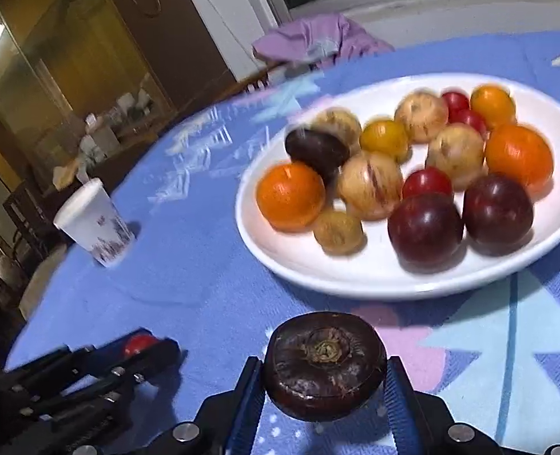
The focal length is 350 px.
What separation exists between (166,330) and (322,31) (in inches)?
39.87

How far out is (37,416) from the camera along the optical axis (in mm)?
131

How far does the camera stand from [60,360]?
194 mm

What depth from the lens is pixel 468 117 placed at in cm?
23.4

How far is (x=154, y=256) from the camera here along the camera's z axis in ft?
1.14

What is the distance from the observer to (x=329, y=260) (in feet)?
0.70

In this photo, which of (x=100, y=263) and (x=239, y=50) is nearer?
(x=100, y=263)

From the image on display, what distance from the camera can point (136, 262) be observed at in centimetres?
35.8

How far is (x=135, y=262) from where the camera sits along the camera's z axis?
35.7 centimetres

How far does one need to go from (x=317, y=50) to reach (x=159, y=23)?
605 mm

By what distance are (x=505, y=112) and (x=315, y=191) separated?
0.16 m

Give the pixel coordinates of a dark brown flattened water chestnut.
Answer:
[324,364]

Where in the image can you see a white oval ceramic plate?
(380,276)

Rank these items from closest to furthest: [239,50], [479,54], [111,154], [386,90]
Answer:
[386,90], [479,54], [111,154], [239,50]

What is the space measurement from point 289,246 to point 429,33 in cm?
124.2

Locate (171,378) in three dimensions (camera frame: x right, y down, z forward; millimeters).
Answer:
(-76, 98, 215)

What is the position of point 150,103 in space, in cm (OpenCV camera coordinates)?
(-59.9, -57.7, 147.6)

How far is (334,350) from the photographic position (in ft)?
0.36

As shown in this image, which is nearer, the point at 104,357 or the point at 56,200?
the point at 104,357
